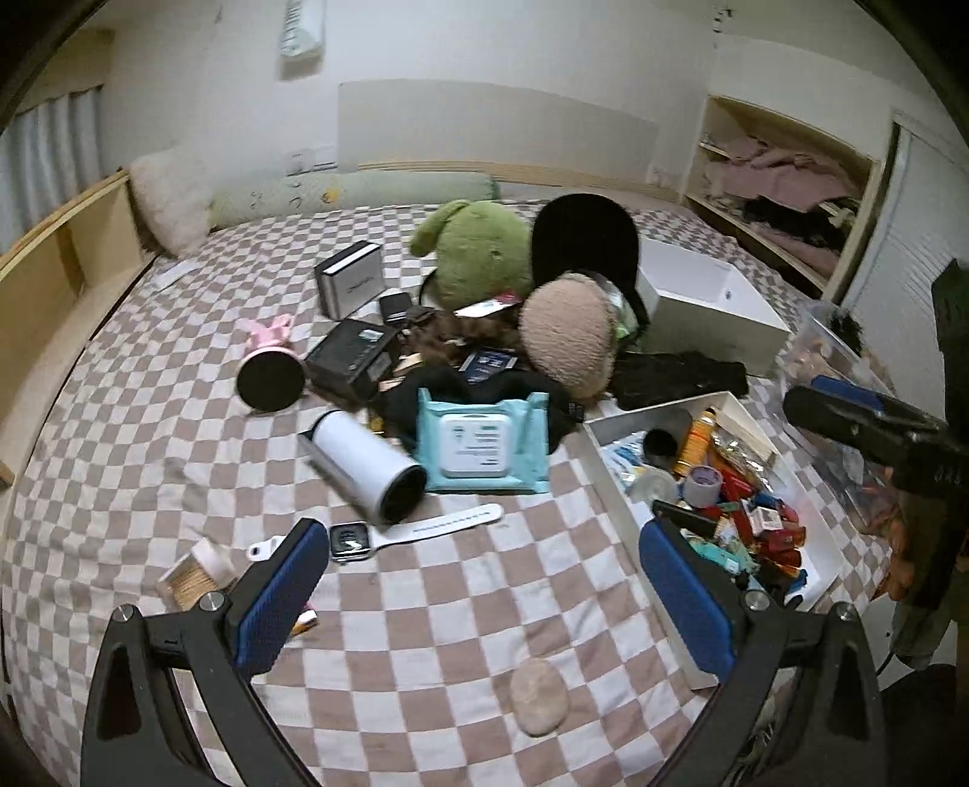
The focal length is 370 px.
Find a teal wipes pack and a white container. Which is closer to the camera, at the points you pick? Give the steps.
Teal wipes pack: pixel (469, 447), depth ≈ 37.1 cm
White container: pixel (681, 301), depth ≈ 48.6 cm
Compare the depths: 37.1 < 48.6
Answer: teal wipes pack
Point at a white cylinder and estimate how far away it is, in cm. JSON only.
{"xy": [375, 476], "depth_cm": 32.2}
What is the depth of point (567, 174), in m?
1.147
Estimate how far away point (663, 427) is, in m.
0.381
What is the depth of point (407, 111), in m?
0.852
